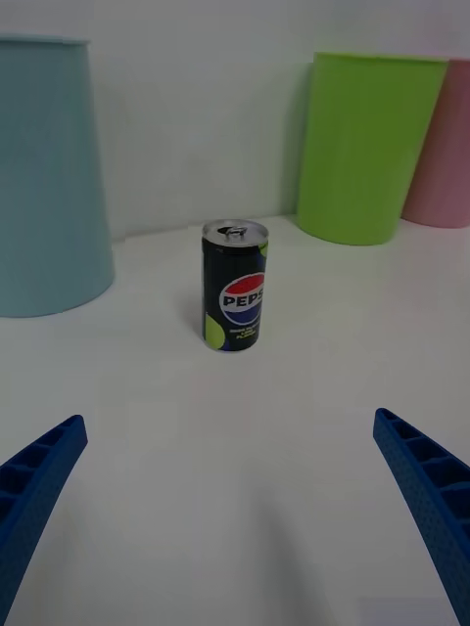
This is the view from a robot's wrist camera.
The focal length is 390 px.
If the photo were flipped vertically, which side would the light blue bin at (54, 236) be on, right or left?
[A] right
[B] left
B
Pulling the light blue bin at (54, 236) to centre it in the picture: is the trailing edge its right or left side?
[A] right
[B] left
B
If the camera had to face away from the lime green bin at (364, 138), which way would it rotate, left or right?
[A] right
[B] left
B
